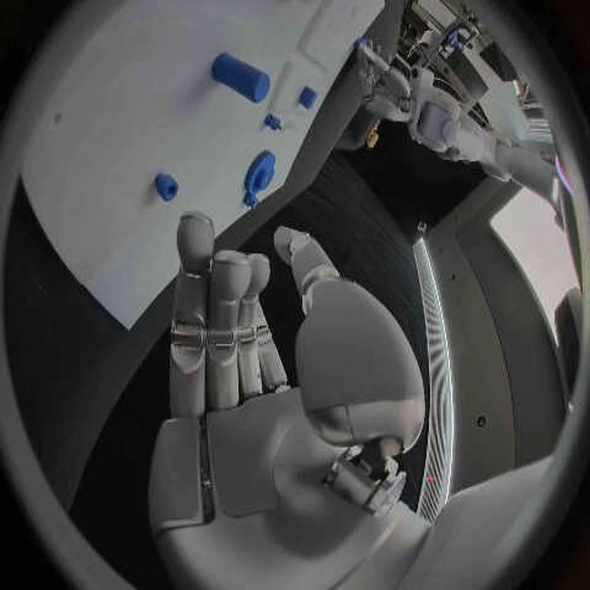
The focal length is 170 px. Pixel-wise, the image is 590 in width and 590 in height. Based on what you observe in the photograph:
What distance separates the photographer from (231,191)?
0.656 ft

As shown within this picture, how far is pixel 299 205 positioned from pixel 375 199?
1.52 meters

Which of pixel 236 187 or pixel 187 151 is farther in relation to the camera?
pixel 236 187

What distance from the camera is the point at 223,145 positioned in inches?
5.10

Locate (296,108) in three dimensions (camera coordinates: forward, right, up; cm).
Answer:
(18.5, 1.0, 21.7)

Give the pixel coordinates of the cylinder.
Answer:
(240,78)

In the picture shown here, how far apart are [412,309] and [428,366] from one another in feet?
1.68

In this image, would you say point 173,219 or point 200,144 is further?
point 173,219

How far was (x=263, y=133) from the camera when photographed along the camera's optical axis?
17.1 cm

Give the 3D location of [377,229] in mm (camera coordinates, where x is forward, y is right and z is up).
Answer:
(1619, 958, 565)

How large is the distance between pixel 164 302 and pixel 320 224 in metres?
1.07

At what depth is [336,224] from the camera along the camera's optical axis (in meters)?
1.22

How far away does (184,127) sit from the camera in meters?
0.08

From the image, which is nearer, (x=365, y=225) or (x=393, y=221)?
(x=365, y=225)

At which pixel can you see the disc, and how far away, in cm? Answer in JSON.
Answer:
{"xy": [259, 176], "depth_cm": 21.6}

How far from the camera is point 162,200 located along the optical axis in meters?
0.10

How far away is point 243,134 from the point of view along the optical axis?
5.67 inches

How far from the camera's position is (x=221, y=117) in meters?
0.10

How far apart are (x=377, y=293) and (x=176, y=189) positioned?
131.2cm
